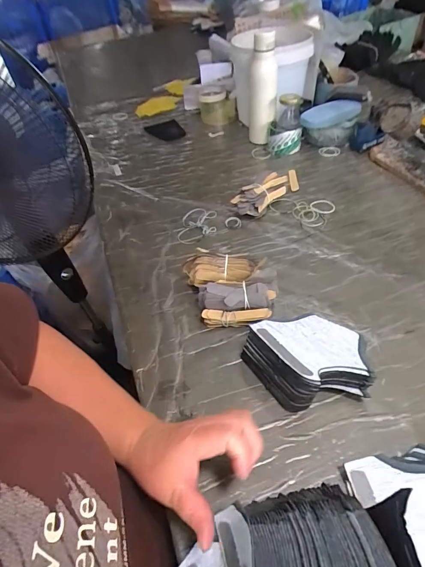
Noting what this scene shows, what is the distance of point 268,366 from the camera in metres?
0.426

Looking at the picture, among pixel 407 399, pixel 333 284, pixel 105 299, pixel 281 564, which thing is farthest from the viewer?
pixel 105 299

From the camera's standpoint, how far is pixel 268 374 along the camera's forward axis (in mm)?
429

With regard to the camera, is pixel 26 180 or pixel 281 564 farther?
pixel 26 180

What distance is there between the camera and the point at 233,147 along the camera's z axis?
2.975 feet

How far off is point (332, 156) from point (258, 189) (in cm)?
28.8

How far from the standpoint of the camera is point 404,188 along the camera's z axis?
0.718m

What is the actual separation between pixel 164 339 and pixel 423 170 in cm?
63.4

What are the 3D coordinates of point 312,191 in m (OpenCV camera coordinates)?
(0.221, -0.203, 0.754)

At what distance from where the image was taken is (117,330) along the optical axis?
73.9cm

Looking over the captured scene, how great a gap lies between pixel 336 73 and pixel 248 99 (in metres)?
0.265

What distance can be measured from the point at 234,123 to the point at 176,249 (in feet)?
1.790

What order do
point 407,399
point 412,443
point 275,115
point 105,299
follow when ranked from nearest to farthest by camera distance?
point 412,443 → point 407,399 → point 275,115 → point 105,299

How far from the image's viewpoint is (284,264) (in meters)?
0.596

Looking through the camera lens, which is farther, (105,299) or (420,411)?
(105,299)

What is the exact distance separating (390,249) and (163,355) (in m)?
0.432

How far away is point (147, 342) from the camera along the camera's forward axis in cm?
49.3

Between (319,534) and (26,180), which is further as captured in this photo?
(26,180)

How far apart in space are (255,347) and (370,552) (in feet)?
0.754

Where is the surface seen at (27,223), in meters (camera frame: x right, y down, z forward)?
(-0.345, -0.112, 0.639)

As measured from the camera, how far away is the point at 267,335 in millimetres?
436

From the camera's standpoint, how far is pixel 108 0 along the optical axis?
204.7 cm

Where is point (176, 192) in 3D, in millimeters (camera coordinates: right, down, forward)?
(-82, -205, 777)
